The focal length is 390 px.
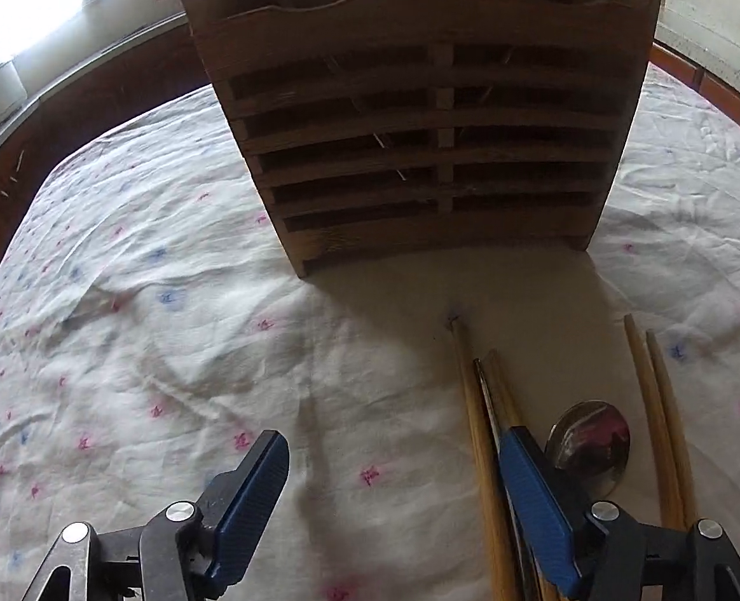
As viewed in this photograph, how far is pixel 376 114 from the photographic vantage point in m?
0.118

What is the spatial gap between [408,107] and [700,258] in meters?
0.171

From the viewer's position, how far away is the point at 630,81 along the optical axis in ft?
0.327

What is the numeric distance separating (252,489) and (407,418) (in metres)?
0.061

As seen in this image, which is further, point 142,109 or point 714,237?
point 142,109

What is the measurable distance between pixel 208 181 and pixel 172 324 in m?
0.116

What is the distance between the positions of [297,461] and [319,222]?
3.61 inches

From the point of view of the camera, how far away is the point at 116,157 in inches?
12.45

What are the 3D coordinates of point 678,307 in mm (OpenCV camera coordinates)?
(140, 0, 139)

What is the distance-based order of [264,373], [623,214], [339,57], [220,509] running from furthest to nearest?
[623,214] > [264,373] > [339,57] > [220,509]

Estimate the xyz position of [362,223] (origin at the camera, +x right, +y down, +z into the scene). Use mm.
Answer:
(-3, -31, 156)

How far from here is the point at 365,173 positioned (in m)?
0.137

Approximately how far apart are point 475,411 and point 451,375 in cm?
1.7

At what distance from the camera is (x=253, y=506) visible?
85 mm

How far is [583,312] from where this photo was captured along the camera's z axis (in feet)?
0.477

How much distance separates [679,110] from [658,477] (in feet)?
1.158

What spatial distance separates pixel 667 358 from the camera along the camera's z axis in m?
0.126

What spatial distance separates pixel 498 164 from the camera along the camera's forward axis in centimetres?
13.6

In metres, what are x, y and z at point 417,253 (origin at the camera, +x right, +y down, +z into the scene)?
(0.021, -0.021, 0.173)

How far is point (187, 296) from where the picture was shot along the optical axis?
178 millimetres

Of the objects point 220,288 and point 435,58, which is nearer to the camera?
point 435,58

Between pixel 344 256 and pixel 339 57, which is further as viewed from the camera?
pixel 344 256

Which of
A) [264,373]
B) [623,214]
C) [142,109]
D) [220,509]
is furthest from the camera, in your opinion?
[142,109]
